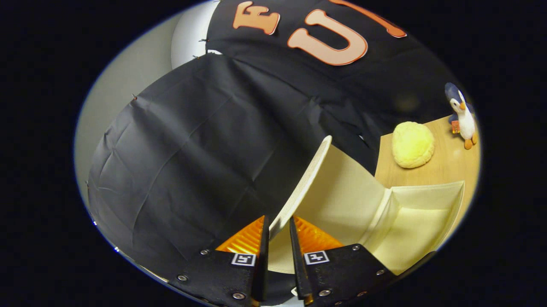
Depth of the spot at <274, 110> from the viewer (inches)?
The depth is 29.4 in.
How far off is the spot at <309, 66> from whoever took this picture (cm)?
It's 56.8 cm away.
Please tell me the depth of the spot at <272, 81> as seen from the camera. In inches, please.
Around 28.6 in.
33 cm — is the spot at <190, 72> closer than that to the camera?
No.
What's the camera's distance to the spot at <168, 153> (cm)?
I'd estimate 50.9 cm.
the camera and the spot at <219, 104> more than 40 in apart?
No.
